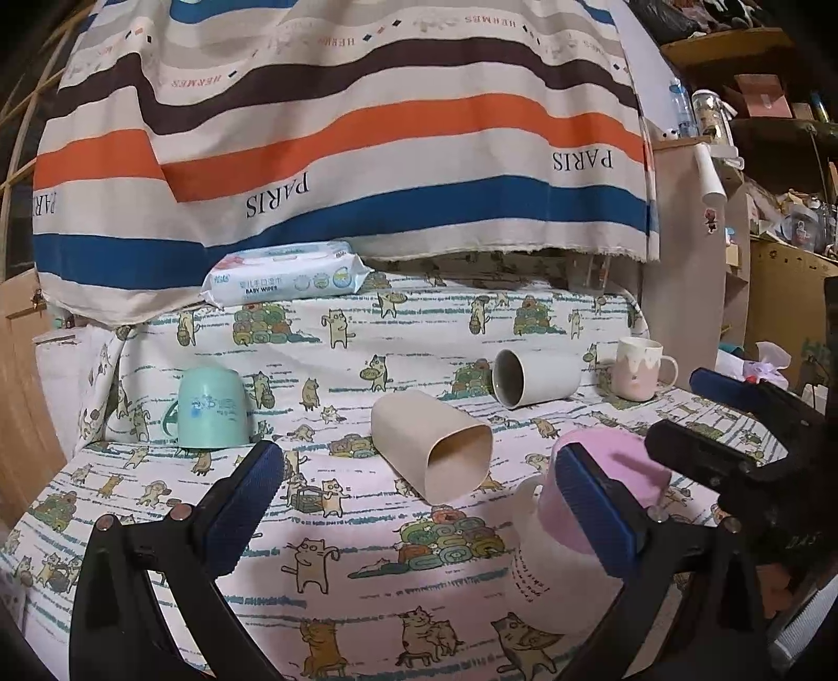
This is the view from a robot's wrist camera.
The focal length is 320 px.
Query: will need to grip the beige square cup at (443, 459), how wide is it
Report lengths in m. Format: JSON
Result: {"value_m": 0.075}
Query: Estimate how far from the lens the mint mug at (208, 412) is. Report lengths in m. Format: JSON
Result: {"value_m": 0.283}
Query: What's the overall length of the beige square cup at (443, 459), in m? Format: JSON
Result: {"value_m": 0.119}
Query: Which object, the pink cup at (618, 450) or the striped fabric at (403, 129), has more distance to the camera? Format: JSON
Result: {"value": "striped fabric"}
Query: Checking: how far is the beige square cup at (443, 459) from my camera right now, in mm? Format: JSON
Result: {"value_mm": 297}
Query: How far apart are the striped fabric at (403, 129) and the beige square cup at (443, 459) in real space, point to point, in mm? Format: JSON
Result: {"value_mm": 433}
